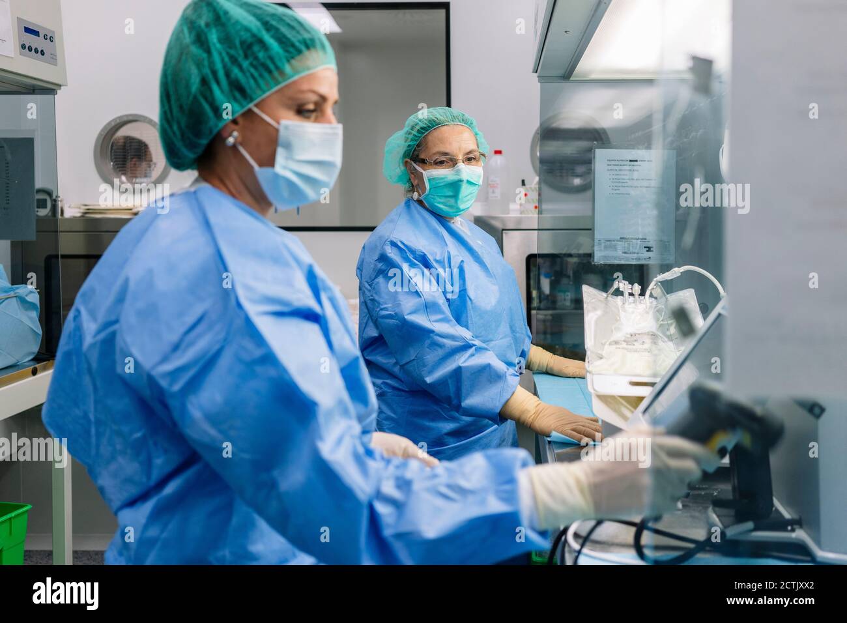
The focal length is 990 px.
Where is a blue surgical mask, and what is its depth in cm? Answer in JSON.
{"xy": [300, 162], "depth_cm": 118.3}
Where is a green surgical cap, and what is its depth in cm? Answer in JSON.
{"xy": [415, 135], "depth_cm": 205.6}
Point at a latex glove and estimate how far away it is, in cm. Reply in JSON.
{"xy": [619, 479], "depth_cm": 106.3}
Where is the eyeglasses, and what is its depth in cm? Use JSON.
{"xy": [455, 160], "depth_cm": 202.7}
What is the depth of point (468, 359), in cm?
177.3
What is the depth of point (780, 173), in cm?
99.4
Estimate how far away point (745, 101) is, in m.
0.982
